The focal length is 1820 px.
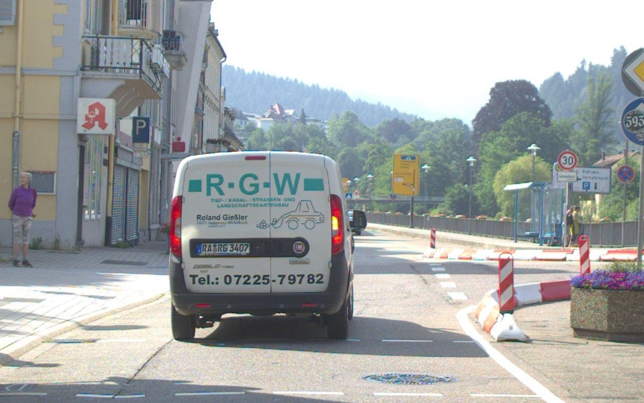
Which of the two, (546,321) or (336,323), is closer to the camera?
(336,323)

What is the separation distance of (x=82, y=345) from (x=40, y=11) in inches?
981

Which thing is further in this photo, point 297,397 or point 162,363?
point 162,363

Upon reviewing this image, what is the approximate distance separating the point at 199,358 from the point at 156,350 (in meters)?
0.92

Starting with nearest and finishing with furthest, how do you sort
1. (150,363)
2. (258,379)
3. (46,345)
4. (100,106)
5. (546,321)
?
(258,379), (150,363), (46,345), (546,321), (100,106)

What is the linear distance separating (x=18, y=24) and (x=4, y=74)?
3.87 feet

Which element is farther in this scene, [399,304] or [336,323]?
[399,304]

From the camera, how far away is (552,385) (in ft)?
45.8

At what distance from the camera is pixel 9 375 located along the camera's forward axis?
14.6 metres

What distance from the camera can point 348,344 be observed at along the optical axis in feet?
56.8

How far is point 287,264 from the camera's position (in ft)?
56.7

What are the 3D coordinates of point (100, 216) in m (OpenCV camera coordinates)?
(-5.25, 0.37, 43.16)

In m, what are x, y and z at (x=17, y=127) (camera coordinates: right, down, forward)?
(-6.96, -1.68, 41.41)

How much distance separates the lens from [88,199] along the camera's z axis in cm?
4130

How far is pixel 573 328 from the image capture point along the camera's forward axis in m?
20.1

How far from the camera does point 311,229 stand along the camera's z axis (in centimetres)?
1729

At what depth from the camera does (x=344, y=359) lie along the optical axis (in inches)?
625

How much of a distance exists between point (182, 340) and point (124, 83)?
24544mm

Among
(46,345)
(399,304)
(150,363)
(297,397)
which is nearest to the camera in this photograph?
(297,397)

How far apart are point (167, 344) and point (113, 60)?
25299mm

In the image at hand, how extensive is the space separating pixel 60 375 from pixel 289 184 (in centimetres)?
361

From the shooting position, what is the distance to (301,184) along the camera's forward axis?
682 inches

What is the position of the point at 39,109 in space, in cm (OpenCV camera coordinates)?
(-645, -207, 4140)
